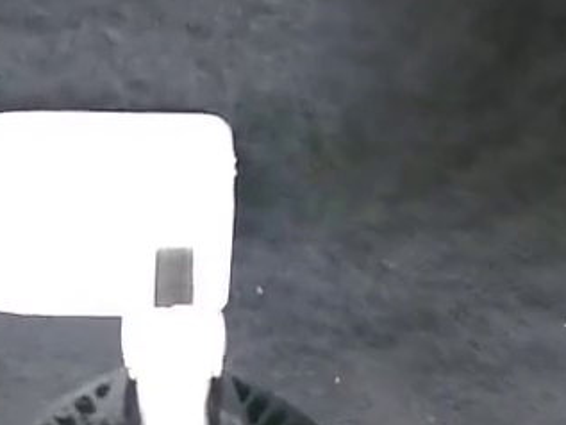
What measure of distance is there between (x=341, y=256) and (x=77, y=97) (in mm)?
55

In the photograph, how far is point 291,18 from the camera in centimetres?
11.6

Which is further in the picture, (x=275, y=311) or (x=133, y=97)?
(x=275, y=311)

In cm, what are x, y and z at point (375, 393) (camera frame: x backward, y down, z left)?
(-18.0, 4.0, -2.1)

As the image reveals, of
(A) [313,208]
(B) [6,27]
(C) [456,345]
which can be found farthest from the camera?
(C) [456,345]

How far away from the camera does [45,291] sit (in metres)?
0.136

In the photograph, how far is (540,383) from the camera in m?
0.175

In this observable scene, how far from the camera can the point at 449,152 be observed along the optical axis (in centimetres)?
13.2

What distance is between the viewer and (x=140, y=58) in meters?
0.121

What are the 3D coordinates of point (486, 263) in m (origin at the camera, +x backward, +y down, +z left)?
(-0.150, 0.009, -0.037)

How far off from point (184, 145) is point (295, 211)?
26 mm

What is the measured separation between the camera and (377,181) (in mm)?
136

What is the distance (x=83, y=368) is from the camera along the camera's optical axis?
177 millimetres

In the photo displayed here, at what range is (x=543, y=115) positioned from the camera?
0.416ft

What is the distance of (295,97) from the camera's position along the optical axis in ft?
0.409

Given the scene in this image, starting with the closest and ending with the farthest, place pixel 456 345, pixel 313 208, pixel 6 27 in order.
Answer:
pixel 6 27, pixel 313 208, pixel 456 345

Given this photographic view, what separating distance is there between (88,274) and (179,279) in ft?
0.062

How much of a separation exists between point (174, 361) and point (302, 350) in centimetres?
5.4

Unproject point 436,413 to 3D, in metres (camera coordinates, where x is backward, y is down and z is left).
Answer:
(-0.185, 0.046, -0.035)

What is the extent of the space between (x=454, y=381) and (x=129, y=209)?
0.284ft

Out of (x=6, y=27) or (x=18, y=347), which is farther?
(x=18, y=347)

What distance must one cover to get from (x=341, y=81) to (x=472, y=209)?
1.37 inches

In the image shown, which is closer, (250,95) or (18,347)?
(250,95)
